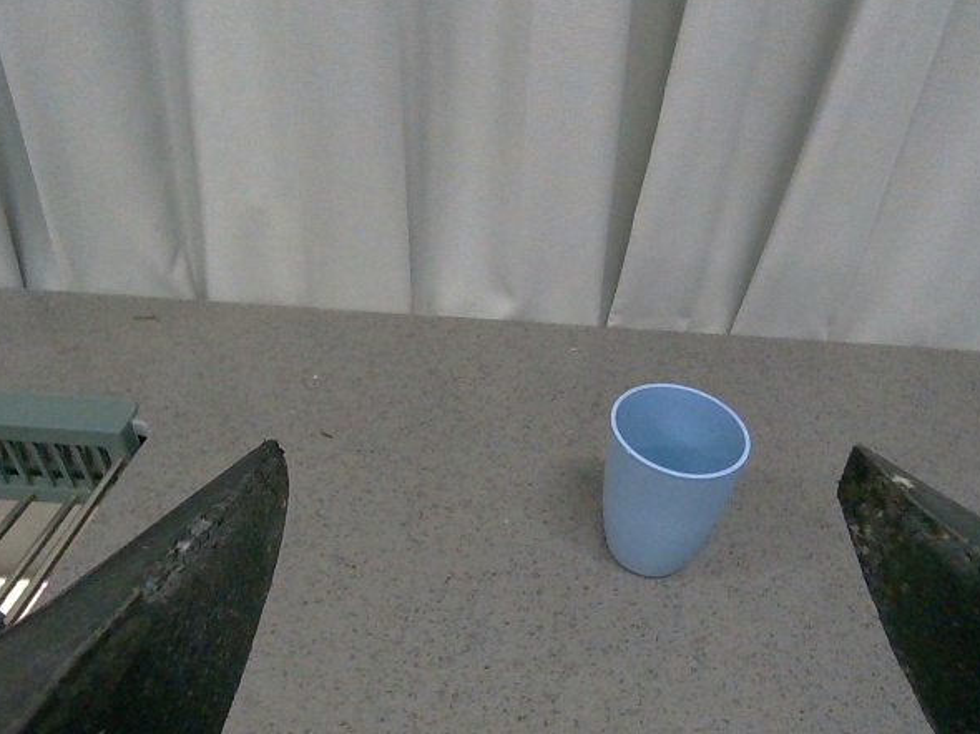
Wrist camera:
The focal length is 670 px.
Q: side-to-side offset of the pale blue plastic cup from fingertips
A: Close to 10.8 centimetres to the right.
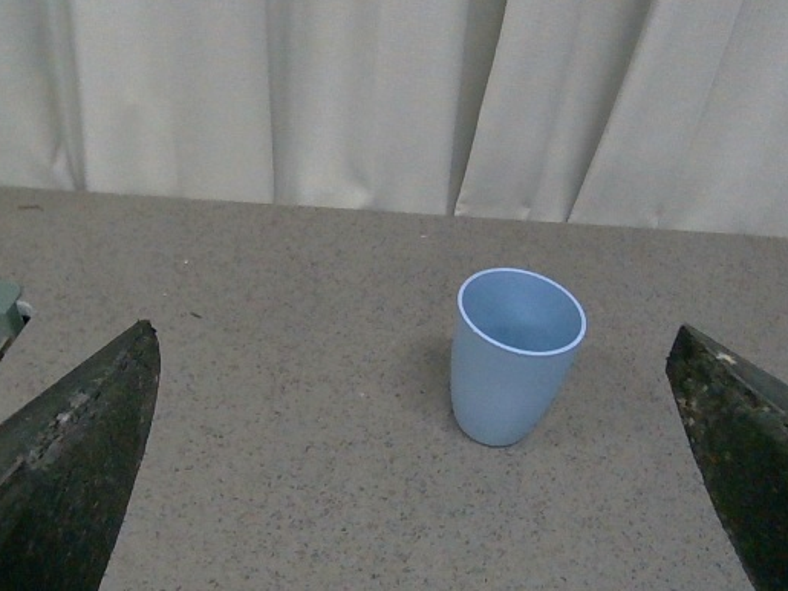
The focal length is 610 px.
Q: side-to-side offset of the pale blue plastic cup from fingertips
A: Close to 11.1 centimetres to the right.
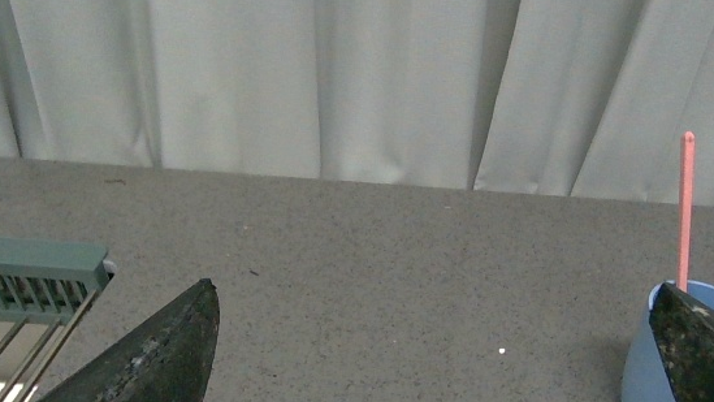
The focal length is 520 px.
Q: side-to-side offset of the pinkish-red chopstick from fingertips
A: Close to 18.2 centimetres to the right.
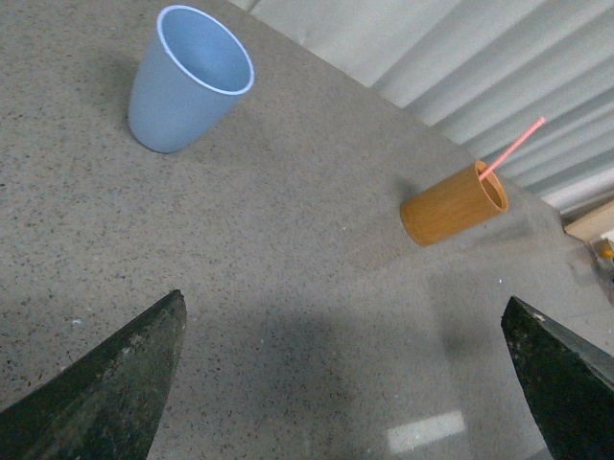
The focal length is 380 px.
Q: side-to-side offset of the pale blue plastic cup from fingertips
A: Close to 9.3 centimetres to the left.
